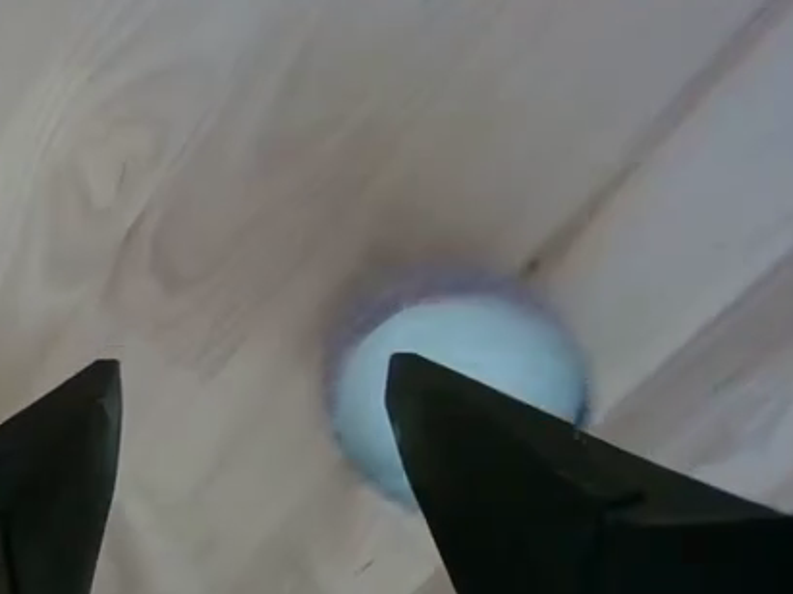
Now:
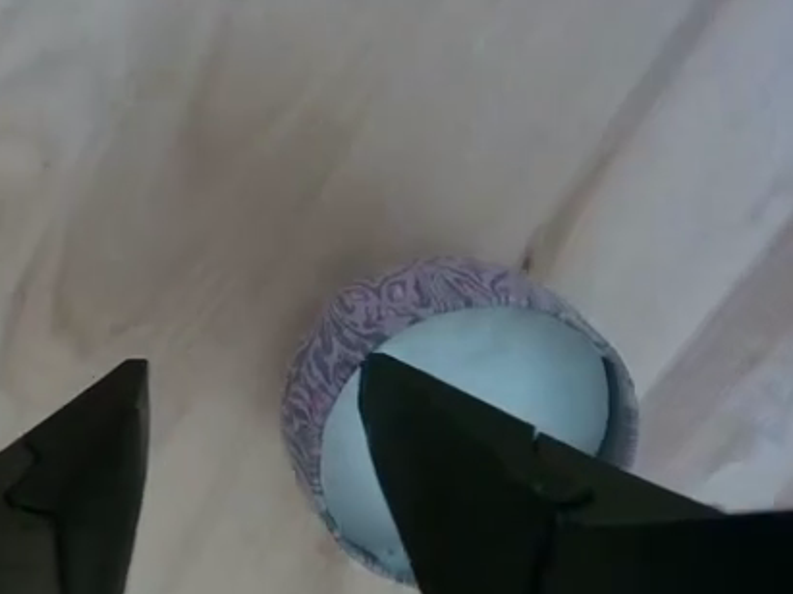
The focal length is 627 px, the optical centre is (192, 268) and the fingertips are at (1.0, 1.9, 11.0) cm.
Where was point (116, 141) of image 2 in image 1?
[215, 130]
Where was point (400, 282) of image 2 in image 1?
[422, 274]
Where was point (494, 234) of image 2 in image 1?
[506, 239]
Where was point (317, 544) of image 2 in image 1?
[335, 464]
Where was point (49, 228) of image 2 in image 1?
[157, 191]
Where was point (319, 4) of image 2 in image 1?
[384, 34]
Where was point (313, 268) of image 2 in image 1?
[354, 253]
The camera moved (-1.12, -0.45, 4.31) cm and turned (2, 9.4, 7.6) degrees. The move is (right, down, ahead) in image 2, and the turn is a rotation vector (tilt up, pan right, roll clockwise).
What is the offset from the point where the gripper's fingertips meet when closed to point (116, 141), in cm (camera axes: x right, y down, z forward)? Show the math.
Same point in image 1: (215, 130)
Lens distortion: small
Corrected for the turn = (215, 130) rotated by (-2, -9.4, -7.6) degrees = (95, 157)
Disparity in x = 95 - 116 = -21 px
Pixels from centre = 95 - 192 = -97 px
Depth = (focal length * move right - pixels from centre * move ahead) / disparity = (627 * (-1.12) - (-97) * 4.31) / (-21) = (-702.24 - (-418.07)) / (-21) = -284.17 / (-21) = 13.5 cm
Right of the camera = (x - centre x) * depth / focal length = (116 - 192) * 13.5 / 627 = -1.6 cm
Down from the camera = (y - centre y) * depth / focal length = (141 - 268) * 13.5 / 627 = -2.7 cm
Offset = (right, down, depth) - fingertips = (-1.6, -2.7, 13.5) - (1.0, 1.9, 11.0) = (-2.6, -4.6, 2.5) cm
If I closed now, would that point be between the fingertips? no
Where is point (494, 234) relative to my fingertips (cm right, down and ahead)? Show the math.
Same point in image 1: (506, 239)
Lens distortion: small
Corrected for the turn = (506, 239) rotated by (-2, -9.4, -7.6) degrees = (381, 230)
Disparity in x = 381 - 494 = -113 px
Pixels from centre = 381 - 192 = 189 px
Depth = (focal length * move right - pixels from centre * move ahead) / disparity = (627 * (-1.12) - 189 * 4.31) / (-113) = (-702.24 - 814.59) / (-113) = -1516.83 / (-113) = 13.4 cm
Right of the camera = (x - centre x) * depth / focal length = (494 - 192) * 13.4 / 627 = 6.5 cm
Down from the camera = (y - centre y) * depth / focal length = (234 - 268) * 13.4 / 627 = -0.7 cm
Offset = (right, down, depth) - fingertips = (6.5, -0.7, 13.4) - (1.0, 1.9, 11.0) = (5.5, -2.6, 2.4) cm
If I closed now, would that point be between the fingertips? no
